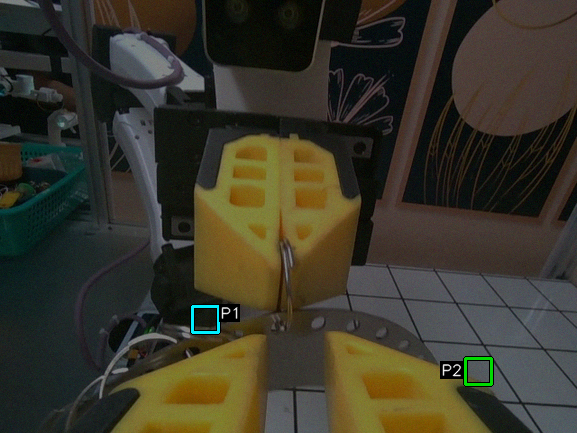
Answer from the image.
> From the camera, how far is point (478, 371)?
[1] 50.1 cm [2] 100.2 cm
1
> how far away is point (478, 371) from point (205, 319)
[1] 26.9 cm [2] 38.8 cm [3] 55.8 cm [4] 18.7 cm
2
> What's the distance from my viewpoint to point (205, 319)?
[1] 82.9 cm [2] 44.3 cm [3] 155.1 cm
2
